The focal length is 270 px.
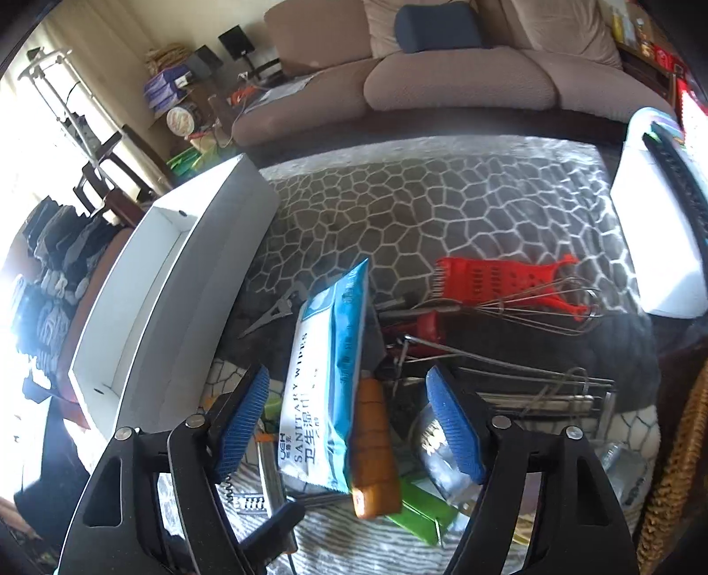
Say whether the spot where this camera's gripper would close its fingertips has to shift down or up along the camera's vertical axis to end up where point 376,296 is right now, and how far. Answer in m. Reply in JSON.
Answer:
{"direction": "up", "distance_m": 0.034}

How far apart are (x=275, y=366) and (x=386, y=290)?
0.136 m

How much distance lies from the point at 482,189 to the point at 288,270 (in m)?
0.260

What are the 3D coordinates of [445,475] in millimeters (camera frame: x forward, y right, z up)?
(116, 53, -98)

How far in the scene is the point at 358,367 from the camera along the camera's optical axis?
0.170 meters

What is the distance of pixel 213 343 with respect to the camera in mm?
287

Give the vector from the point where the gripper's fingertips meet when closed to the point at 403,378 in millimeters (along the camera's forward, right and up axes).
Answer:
(49, 37, -22)

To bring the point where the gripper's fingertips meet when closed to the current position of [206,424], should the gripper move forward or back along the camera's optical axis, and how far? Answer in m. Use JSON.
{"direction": "back", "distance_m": 0.060}

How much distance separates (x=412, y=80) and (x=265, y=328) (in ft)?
2.732

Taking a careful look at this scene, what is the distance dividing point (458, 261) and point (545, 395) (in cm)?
14.6

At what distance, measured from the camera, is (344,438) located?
5.44 inches

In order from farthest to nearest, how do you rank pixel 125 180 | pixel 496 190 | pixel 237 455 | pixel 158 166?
pixel 125 180 > pixel 158 166 > pixel 496 190 > pixel 237 455

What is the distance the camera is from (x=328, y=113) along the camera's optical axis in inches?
30.84

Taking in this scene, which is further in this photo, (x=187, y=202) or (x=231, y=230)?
(x=187, y=202)

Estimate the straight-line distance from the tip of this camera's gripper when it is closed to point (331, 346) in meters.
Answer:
0.050

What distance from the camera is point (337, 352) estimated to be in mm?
173

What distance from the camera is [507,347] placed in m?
0.192

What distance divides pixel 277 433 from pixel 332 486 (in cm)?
8.2

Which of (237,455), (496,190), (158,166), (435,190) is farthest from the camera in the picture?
(158,166)

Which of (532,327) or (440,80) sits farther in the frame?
(440,80)

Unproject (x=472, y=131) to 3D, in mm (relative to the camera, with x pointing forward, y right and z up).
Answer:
(686, 396, 514)

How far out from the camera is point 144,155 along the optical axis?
931 millimetres

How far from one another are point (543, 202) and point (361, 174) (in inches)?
10.16

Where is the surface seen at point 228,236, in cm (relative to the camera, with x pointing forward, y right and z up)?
(30.2, -14.3, 6.9)

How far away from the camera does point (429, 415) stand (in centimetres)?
14.7

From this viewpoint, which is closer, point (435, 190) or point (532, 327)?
point (532, 327)

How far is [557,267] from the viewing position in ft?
0.654
